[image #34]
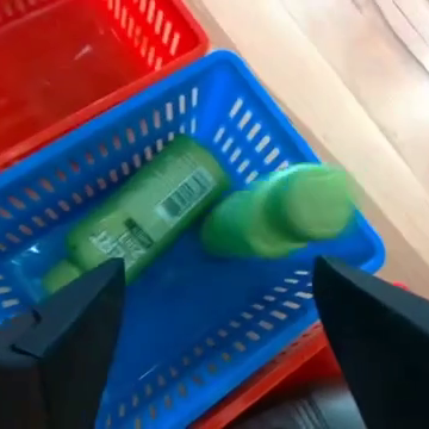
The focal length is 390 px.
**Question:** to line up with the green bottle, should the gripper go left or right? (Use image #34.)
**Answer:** Left

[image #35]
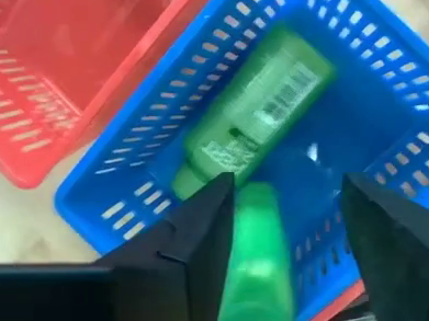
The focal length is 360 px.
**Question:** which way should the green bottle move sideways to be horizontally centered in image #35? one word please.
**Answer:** Left

